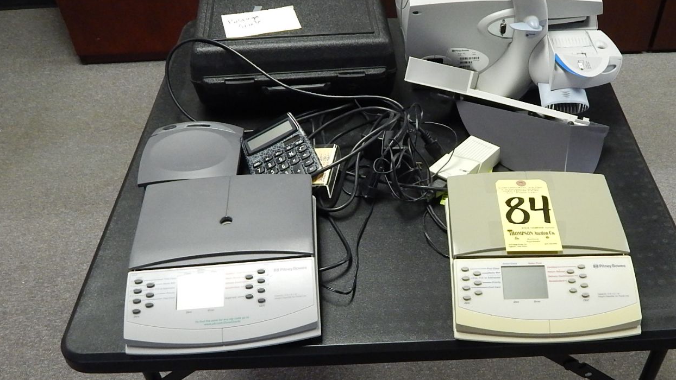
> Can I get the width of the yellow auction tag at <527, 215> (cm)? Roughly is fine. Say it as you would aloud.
eight centimetres
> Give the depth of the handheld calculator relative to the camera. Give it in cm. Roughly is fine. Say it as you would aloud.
one hundred thirty-six centimetres
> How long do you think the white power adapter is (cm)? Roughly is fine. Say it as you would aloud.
twelve centimetres
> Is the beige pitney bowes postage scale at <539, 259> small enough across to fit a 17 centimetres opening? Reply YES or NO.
NO
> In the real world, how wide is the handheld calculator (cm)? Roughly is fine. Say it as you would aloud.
nine centimetres
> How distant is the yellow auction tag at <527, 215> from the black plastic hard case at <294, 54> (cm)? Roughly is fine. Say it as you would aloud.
fifty-three centimetres
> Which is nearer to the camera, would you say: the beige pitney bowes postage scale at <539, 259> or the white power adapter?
the beige pitney bowes postage scale
